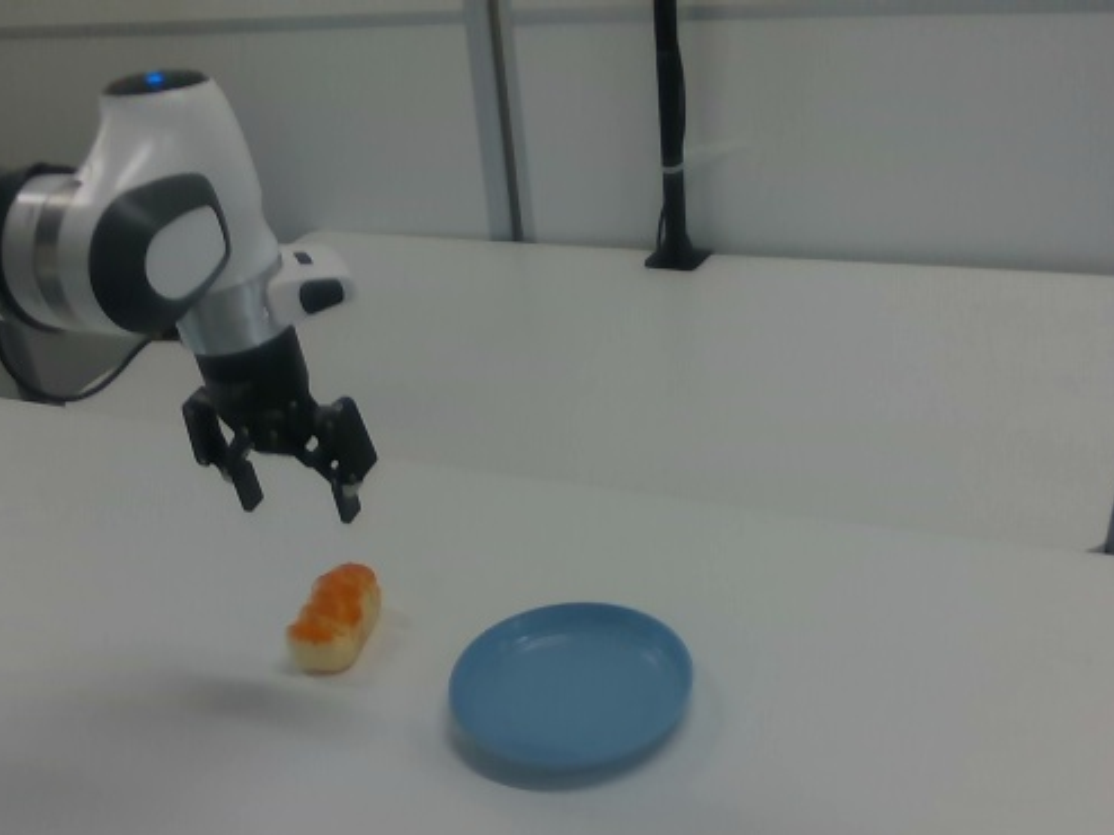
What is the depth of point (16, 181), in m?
0.877
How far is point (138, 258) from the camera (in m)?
0.825
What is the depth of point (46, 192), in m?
0.850
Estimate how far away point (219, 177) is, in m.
0.888
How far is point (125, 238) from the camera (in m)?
0.821
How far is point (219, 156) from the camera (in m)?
0.885
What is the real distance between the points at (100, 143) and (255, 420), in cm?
24.5
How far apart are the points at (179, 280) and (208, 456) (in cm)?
24.4
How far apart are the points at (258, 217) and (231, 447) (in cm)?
19.4
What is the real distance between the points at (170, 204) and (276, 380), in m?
0.173
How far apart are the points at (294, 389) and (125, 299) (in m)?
0.187
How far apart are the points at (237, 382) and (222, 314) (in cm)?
5.8
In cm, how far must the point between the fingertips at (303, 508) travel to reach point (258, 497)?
4.5
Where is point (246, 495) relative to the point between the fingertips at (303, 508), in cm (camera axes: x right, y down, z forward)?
-4.6, -1.1, 0.5
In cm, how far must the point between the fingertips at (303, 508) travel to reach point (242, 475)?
5.5
